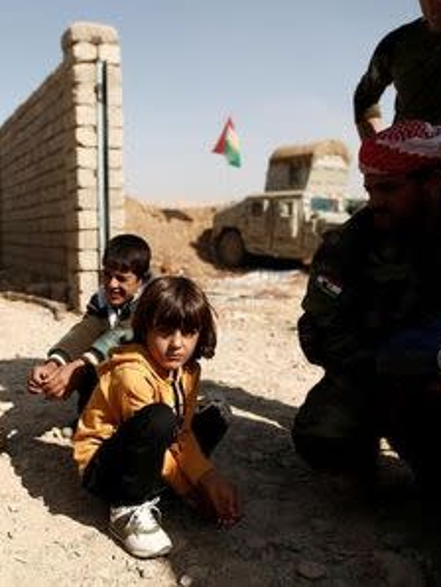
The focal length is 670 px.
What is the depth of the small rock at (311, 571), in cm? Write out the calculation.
Endpoints: (297, 566), (326, 574)
Real size ≈ 9.4 cm
Apparent size = √((326 - 297)² + (574 - 566)²) = 30 px
Depth = focal length × real size / apparent size = 670 × 9.4 / 30 = 209.9 cm
